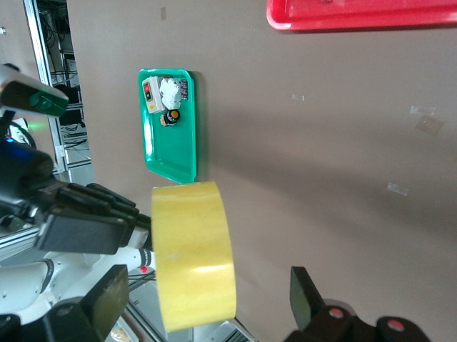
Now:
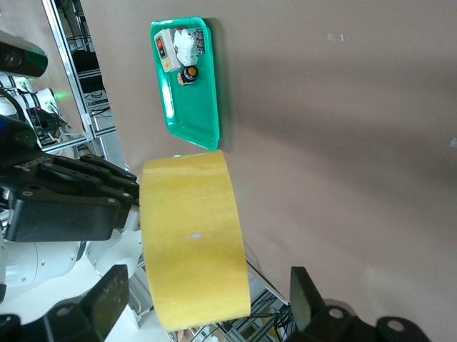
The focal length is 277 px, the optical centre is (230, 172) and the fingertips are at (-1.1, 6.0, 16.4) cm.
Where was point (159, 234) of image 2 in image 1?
[167, 242]
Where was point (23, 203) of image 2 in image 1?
[53, 218]
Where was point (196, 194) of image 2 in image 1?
[195, 213]
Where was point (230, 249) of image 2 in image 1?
[222, 255]
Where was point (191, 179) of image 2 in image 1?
[191, 201]
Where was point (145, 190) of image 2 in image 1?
[155, 209]
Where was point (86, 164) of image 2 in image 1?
[95, 191]
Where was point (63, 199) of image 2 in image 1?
[84, 217]
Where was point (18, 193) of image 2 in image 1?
[49, 210]
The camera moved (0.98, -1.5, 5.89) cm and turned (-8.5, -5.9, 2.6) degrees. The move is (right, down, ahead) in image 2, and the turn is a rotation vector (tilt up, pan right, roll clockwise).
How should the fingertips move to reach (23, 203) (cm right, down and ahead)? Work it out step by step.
In image 1: (53, 218)
Lens distortion: small
With the camera's turn undone = (53, 218) rotated by (8.5, 5.9, -2.6) degrees = (94, 182)
Parallax in x = 94 - 23 = 71 px
Pixels from centre = 94 - 230 = -136 px
Depth = (focal length * move right - pixels from centre * move ahead) / parallax = (277 * 0.98 - (-136) * 5.89) / 71 = (271.46 - (-801.04)) / 71 = 1072.5 / 71 = 15.1 cm
Right of the camera = (x - centre x) * depth / focal length = (23 - 230) * 15.1 / 277 = -11.3 cm
Down from the camera = (y - centre y) * depth / focal length = (203 - 172) * 15.1 / 277 = 1.7 cm
Offset = (right, down, depth) - fingertips = (-11.3, 1.7, 15.1) - (-1.1, 6.0, 16.4) = (-10.2, -4.3, -1.3) cm
Is that point where the fingertips would close? no
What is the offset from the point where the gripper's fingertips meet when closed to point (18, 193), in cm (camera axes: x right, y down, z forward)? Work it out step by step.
In image 1: (49, 210)
Lens distortion: small
With the camera's turn undone = (49, 210) rotated by (8.5, 5.9, -2.6) degrees = (90, 175)
Parallax in x = 90 - 18 = 72 px
Pixels from centre = 90 - 230 = -140 px
Depth = (focal length * move right - pixels from centre * move ahead) / parallax = (277 * 0.98 - (-140) * 5.89) / 72 = (271.46 - (-824.6)) / 72 = 1096.06 / 72 = 15.2 cm
Right of the camera = (x - centre x) * depth / focal length = (18 - 230) * 15.2 / 277 = -11.6 cm
Down from the camera = (y - centre y) * depth / focal length = (193 - 172) * 15.2 / 277 = 1.2 cm
Offset = (right, down, depth) - fingertips = (-11.6, 1.2, 15.2) - (-1.1, 6.0, 16.4) = (-10.5, -4.8, -1.2) cm
Is that point where the fingertips would close? no
